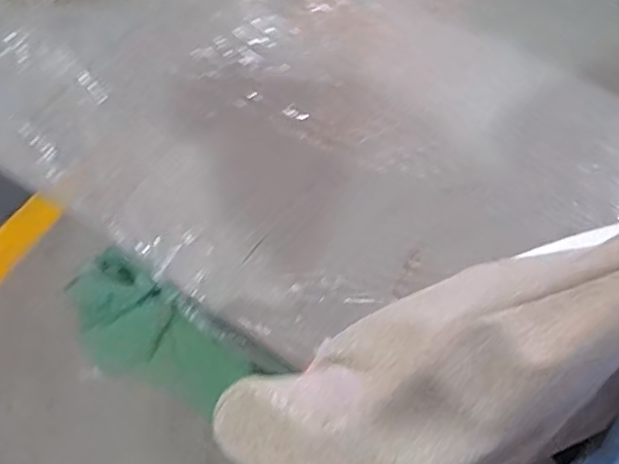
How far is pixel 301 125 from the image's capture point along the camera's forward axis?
69.5cm

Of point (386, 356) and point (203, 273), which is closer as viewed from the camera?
point (386, 356)

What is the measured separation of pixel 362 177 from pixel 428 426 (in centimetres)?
36.1

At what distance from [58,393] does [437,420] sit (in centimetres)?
123.2

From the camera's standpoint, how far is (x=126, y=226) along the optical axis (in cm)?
68.0

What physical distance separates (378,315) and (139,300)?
13.82 inches

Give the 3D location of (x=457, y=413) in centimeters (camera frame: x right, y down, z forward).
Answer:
(8.7, 10.4, 35.4)

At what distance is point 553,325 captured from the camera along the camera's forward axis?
13.71 inches

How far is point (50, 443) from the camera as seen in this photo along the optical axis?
139.1 cm

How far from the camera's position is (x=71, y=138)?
70.5 cm

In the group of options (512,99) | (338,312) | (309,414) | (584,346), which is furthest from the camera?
(512,99)

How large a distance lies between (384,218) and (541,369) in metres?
0.340

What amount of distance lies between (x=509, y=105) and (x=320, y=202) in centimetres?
25.8

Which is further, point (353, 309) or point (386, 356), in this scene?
point (353, 309)

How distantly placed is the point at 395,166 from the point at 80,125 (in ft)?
1.178

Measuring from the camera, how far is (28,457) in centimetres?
138.8

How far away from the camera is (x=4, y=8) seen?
0.777 m

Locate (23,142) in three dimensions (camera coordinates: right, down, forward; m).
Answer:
(-0.316, -0.105, 0.714)

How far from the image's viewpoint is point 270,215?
66.4cm

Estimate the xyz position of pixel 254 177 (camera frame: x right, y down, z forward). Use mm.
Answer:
(-58, -63, 678)

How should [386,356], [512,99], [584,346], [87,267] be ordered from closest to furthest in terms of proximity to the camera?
[584,346]
[386,356]
[512,99]
[87,267]

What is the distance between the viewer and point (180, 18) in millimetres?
767

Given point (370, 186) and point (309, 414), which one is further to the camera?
point (370, 186)
